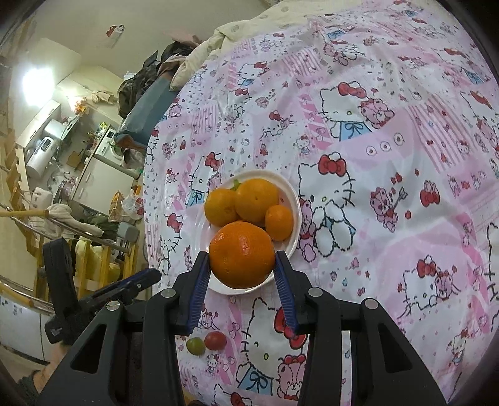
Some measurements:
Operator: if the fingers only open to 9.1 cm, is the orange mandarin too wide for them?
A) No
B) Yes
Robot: A)
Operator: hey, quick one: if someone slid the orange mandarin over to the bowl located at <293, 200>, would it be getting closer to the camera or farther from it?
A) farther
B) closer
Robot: A)
